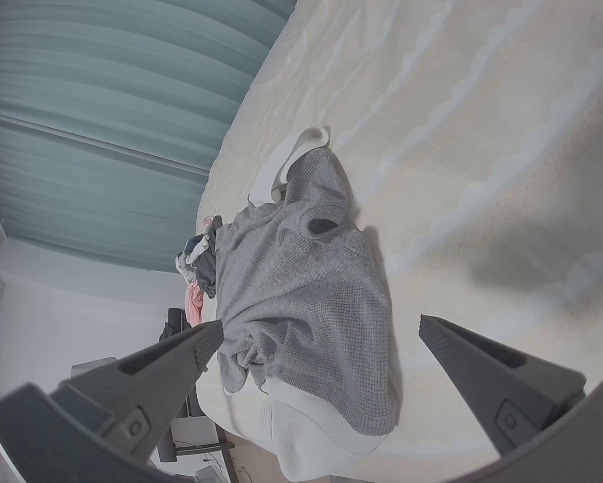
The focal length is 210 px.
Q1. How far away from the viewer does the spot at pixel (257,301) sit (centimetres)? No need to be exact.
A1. ~31cm

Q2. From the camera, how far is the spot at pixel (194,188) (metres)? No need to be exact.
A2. ~1.67m

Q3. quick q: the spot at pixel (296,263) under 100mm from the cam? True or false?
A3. False

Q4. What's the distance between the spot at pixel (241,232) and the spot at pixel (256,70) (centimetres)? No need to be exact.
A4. ~127cm

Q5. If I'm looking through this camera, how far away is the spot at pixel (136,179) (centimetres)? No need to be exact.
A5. ~143cm

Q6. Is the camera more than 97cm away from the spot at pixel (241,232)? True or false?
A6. False

